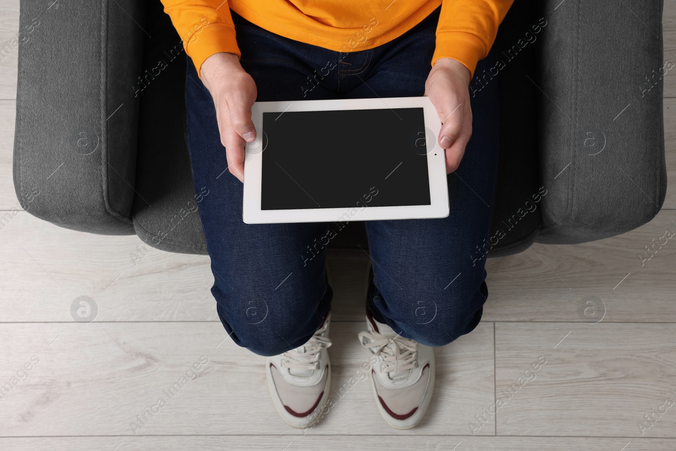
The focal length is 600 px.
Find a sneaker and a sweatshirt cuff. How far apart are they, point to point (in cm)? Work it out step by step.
Sneaker: at (399, 375), depth ≈ 99.6 cm
Sweatshirt cuff: at (211, 43), depth ≈ 74.1 cm
Difference across the image ≈ 54.0 cm
Depth difference = 99.6 - 74.1 = 25.5 cm
Straight-line distance = sqrt(difference across the image^2 + depth difference^2) = sqrt(54.0^2 + 25.5^2) = 59.7 cm
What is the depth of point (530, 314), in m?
1.074
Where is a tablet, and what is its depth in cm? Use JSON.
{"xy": [344, 162], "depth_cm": 71.1}
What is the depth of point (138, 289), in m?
1.086
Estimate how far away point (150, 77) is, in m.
0.864
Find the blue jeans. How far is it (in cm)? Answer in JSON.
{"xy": [399, 250], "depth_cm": 78.3}
